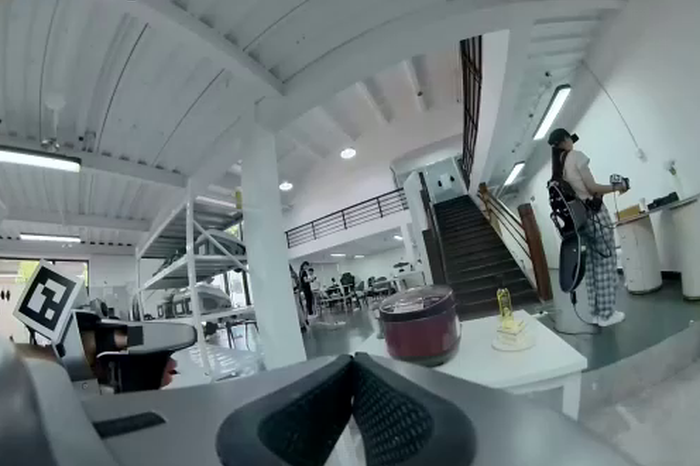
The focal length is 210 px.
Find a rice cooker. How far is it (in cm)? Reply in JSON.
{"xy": [419, 325], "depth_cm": 58.4}
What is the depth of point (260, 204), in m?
1.630
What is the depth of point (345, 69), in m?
1.399
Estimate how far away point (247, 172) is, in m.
1.687
